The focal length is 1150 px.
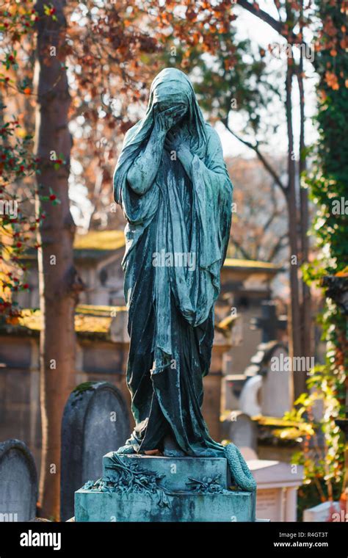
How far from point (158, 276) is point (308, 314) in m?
13.4

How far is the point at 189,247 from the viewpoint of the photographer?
7207mm

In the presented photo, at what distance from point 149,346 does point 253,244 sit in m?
36.4

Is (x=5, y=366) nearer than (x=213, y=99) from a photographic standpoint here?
Yes

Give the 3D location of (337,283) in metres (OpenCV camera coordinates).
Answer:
(1.64, 0.04, 11.53)

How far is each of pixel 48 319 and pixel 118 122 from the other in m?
2.94

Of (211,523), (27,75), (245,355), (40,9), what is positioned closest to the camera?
(211,523)

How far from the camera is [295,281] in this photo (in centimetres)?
1997

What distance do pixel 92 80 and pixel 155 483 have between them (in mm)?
9182

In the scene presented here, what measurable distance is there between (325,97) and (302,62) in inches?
149

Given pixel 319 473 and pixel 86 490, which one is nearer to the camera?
pixel 86 490

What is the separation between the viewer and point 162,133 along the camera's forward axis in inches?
289

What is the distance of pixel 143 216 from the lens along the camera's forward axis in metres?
7.20

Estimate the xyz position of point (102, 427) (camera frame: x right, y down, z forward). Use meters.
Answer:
(-0.65, 1.35, 10.40)

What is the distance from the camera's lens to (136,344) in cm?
722

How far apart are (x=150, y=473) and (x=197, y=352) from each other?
826 mm

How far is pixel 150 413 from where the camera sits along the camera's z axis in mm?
7145

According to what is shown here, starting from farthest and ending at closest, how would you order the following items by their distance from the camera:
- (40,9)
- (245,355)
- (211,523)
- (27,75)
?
(245,355), (27,75), (40,9), (211,523)

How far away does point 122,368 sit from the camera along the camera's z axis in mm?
16000

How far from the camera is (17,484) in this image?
9.60 meters

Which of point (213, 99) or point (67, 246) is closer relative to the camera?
point (67, 246)

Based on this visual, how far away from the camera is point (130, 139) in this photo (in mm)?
7434

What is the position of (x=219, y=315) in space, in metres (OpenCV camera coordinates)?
(1.00, 0.79, 25.02)
